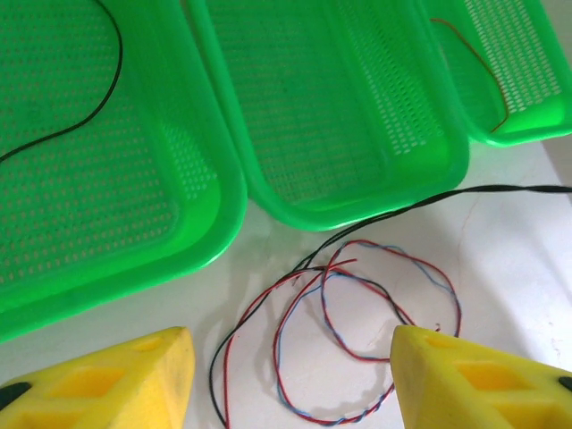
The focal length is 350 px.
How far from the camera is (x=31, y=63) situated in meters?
0.33

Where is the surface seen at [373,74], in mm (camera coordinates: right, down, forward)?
(113, -182, 458)

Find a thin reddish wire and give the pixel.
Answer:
(487, 68)

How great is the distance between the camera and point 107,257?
1.017ft

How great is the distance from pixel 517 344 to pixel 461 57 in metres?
0.45

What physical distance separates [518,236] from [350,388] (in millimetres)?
357

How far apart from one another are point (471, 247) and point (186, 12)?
446 mm

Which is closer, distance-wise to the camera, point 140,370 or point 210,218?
point 140,370

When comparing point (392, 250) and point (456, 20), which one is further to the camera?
point (456, 20)

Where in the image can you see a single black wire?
(120,63)

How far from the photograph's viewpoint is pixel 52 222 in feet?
0.99

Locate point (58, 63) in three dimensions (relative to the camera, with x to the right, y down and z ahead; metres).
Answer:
(-0.219, -0.144, 0.334)

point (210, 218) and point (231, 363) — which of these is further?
point (231, 363)

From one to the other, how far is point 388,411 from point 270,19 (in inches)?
19.11

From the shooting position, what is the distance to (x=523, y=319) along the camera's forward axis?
0.49 m

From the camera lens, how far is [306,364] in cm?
35.6

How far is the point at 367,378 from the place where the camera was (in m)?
0.38

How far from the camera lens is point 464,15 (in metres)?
0.60

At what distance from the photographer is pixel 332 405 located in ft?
1.17
